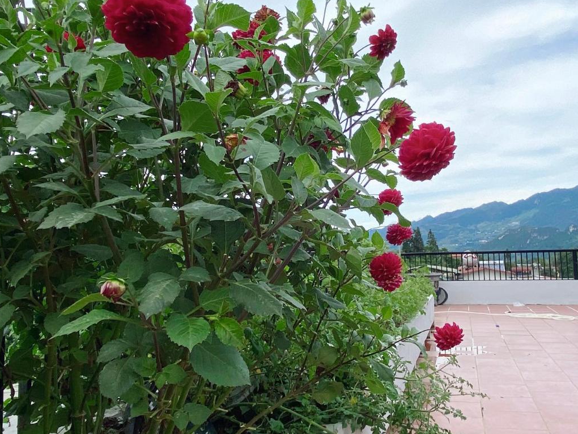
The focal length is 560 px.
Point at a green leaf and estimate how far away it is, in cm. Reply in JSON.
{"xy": [89, 321], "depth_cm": 63.7}
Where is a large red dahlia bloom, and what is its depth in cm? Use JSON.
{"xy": [148, 15], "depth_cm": 62.0}
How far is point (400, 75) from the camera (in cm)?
86.9
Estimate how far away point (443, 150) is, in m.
0.721
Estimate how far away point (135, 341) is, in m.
0.707
